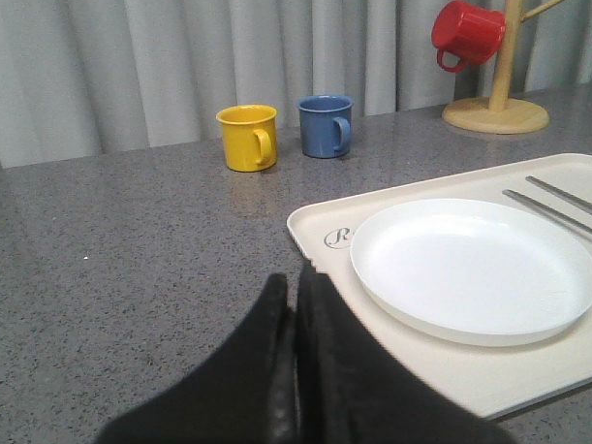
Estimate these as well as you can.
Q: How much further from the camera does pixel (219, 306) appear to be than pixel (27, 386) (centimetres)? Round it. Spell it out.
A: six centimetres
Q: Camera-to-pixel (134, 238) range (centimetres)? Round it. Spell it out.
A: forty-eight centimetres
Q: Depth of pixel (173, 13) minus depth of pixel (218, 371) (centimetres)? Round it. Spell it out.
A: fifty-five centimetres
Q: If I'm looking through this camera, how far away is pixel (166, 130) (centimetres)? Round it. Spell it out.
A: seventy centimetres
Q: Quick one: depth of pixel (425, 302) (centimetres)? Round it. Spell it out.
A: thirty-six centimetres
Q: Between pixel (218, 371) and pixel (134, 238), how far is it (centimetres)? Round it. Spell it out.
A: forty-three centimetres
